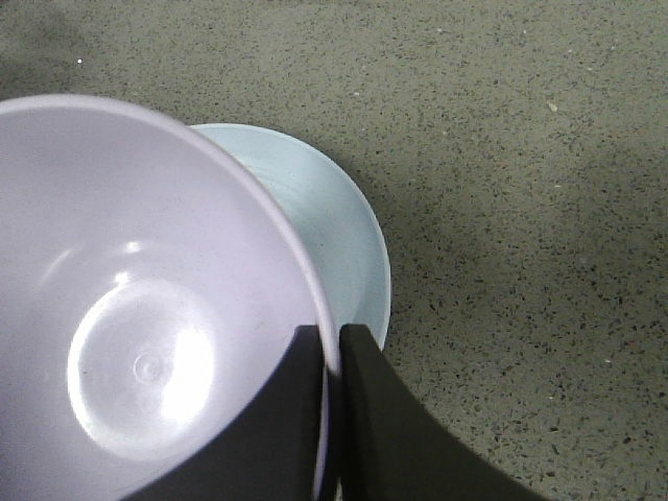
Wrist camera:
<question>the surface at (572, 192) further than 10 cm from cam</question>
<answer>Yes</answer>
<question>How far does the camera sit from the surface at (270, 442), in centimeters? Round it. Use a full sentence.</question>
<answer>The distance between the lens and the surface at (270, 442) is 7 cm.</answer>
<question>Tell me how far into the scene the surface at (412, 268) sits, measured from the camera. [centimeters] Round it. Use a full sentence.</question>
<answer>In this image, the depth of the surface at (412, 268) is roughly 29 cm.</answer>
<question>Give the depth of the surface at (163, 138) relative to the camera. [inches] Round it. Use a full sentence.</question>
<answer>Along the camera's viewing axis, the surface at (163, 138) is 5 in out.</answer>
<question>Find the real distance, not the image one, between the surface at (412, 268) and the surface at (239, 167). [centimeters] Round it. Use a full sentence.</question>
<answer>The Euclidean distance from the surface at (412, 268) to the surface at (239, 167) measures 18 cm.</answer>
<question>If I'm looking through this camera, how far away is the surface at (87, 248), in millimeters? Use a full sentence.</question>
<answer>In camera coordinates, the surface at (87, 248) has a depth of 157 mm.</answer>
